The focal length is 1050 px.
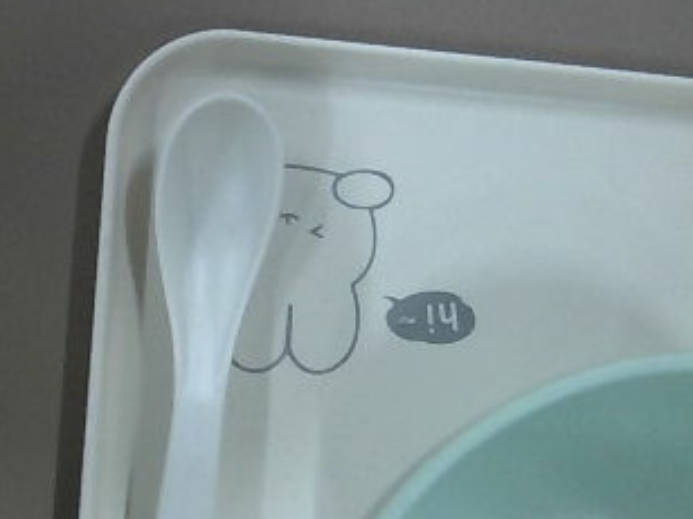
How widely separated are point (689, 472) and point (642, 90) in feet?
0.557

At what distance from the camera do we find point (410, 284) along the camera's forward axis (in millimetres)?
324

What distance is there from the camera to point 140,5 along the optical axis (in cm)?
30.2

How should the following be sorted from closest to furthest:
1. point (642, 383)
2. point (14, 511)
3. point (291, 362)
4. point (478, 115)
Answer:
1. point (642, 383)
2. point (14, 511)
3. point (291, 362)
4. point (478, 115)

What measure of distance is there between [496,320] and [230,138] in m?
0.102

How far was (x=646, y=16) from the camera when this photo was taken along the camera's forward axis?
0.352 m

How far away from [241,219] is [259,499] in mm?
83

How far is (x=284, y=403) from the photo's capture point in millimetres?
310

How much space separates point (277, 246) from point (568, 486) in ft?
0.432

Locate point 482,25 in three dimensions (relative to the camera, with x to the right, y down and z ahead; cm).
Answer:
(4.2, -7.3, 33.5)

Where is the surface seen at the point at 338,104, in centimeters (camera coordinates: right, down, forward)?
(-0.3, -4.7, 31.9)

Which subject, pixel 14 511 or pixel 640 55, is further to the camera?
pixel 640 55

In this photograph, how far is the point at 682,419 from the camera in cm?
20.1

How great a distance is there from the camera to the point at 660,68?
1.159ft

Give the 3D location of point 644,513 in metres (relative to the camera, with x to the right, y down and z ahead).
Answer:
(0.056, 0.048, 0.209)

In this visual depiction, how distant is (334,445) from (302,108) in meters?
0.101

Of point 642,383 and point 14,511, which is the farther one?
point 14,511

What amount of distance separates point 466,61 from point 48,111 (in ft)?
0.414

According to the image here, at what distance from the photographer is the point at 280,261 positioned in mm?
311

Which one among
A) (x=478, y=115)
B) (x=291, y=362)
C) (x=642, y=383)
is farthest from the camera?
(x=478, y=115)

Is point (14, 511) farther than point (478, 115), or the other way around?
point (478, 115)

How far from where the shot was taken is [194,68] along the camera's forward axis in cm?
30.2

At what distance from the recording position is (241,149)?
0.292 m
